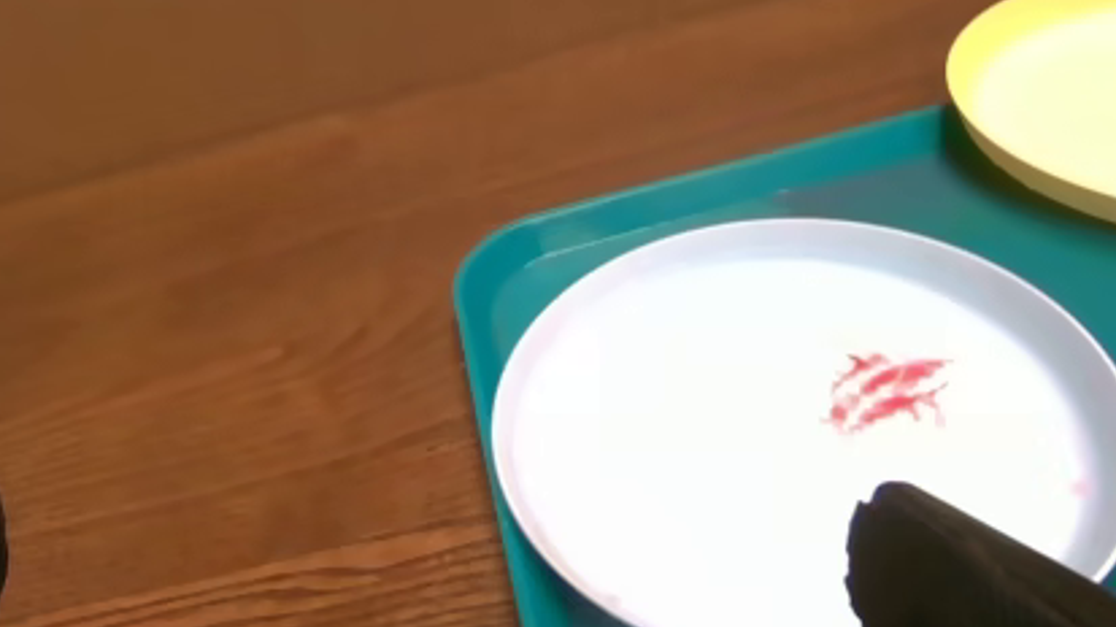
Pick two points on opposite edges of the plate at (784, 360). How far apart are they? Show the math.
Actual size ≈ 18.1 cm
Edge pixels: (540, 555), (1076, 323)
Size in the image = √((1076 − 540)² + (555 − 323)²) = 584 px
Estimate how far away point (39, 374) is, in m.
0.436
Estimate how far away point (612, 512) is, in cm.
27.8
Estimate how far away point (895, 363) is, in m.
0.296
